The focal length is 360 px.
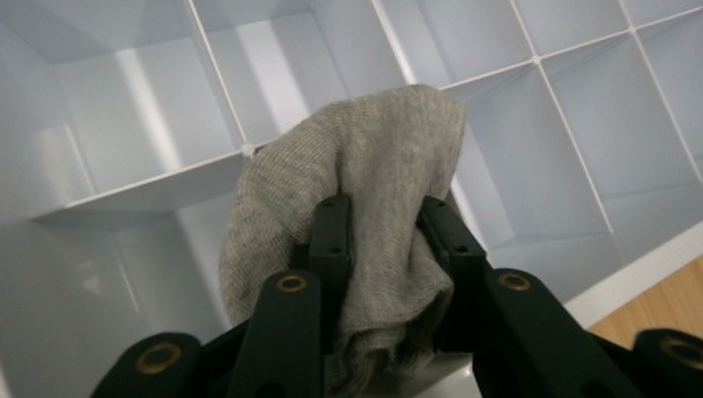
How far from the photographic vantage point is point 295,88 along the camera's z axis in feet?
0.556

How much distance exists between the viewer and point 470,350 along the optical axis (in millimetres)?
74

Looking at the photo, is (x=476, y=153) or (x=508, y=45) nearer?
(x=508, y=45)

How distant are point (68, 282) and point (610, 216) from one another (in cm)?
20.2

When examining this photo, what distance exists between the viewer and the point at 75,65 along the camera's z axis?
14.7cm

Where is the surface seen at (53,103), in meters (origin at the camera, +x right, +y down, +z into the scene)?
(-0.111, -0.036, 0.134)

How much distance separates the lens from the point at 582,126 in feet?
0.638

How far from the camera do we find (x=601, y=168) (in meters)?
0.194

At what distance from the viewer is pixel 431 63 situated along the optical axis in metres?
0.191

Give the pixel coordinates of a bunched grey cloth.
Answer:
(365,166)

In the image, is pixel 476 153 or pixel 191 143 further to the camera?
pixel 476 153

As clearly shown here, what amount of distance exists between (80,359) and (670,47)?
288 millimetres

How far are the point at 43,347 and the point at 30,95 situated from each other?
8.7cm

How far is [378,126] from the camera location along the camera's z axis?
0.086 metres

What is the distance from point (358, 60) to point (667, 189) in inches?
6.12

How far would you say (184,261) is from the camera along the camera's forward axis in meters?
0.147

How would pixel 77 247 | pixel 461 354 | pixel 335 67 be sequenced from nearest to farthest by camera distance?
1. pixel 461 354
2. pixel 77 247
3. pixel 335 67

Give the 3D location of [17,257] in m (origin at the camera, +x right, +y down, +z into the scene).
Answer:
(-0.075, 0.013, 0.080)
